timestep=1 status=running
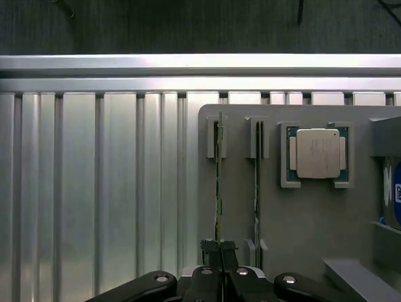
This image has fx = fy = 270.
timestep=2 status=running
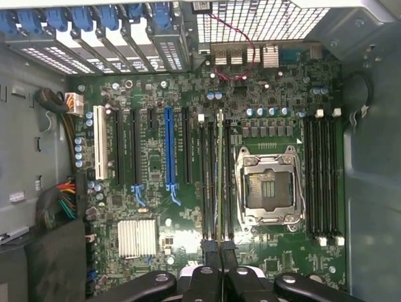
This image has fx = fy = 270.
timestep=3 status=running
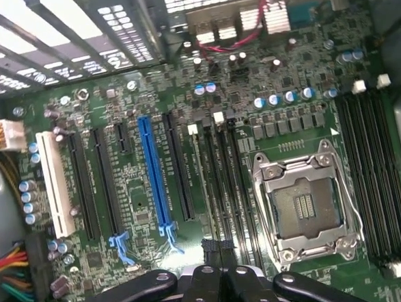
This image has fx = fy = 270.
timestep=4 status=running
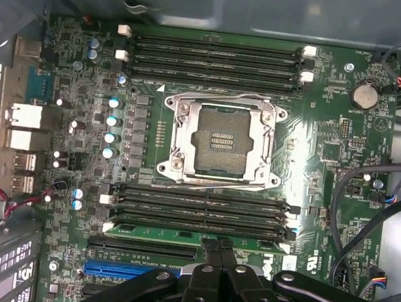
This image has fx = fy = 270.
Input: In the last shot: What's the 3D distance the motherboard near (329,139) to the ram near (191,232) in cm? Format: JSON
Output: {"answer_cm": 14.1}
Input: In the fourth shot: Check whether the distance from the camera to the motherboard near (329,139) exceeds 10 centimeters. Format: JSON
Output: {"answer": true}
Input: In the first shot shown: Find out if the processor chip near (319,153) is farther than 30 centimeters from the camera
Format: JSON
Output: {"answer": false}
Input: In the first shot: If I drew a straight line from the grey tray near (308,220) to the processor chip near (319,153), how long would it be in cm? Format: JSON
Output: {"answer_cm": 6.3}
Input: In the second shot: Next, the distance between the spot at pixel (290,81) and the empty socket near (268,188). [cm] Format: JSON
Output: {"answer_cm": 13.0}
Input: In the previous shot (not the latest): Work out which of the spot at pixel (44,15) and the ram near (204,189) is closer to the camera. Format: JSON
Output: {"answer": "spot at pixel (44,15)"}
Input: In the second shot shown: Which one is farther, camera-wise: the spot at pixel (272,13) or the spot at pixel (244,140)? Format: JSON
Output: {"answer": "spot at pixel (244,140)"}
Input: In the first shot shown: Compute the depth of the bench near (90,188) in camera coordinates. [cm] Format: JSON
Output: {"answer_cm": 25.7}
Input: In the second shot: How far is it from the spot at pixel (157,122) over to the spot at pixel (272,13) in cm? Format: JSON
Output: {"answer_cm": 17.1}
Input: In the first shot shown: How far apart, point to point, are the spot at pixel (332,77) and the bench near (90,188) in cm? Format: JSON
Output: {"answer_cm": 25.8}
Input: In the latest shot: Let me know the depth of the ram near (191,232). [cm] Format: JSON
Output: {"answer_cm": 22.2}
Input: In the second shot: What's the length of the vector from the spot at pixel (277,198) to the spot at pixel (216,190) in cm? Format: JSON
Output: {"answer_cm": 7.3}
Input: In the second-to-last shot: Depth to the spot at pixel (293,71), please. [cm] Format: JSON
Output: {"answer_cm": 23.0}
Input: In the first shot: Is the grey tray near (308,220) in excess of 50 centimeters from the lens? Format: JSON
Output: {"answer": false}
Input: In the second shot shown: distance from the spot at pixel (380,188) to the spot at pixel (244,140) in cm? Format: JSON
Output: {"answer_cm": 14.6}
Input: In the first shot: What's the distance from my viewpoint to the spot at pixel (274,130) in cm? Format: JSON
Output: {"answer_cm": 24.6}
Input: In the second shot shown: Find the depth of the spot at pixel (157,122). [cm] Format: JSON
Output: {"answer_cm": 32.3}
